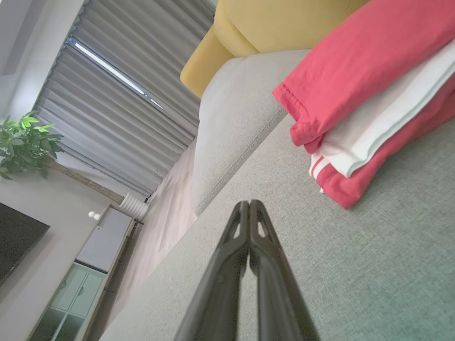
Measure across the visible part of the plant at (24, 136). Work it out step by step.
Physical span ~ 67.2 cm
Edges: (23, 115), (26, 171)
Apparent span = sqrt((26 - 23)**2 + (171 - 115)**2) = 56 px
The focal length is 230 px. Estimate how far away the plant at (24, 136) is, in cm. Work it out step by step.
Depth = focal length * physical span / apparent span = 230 * 67.2 / 56 = 276.0 cm
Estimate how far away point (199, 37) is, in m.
3.102
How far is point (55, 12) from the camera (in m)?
2.688
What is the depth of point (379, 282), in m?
0.134
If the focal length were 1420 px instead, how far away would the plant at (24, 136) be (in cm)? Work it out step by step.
Depth = focal length * physical span / apparent span = 1420 * 67.2 / 56 = 1704.0 cm
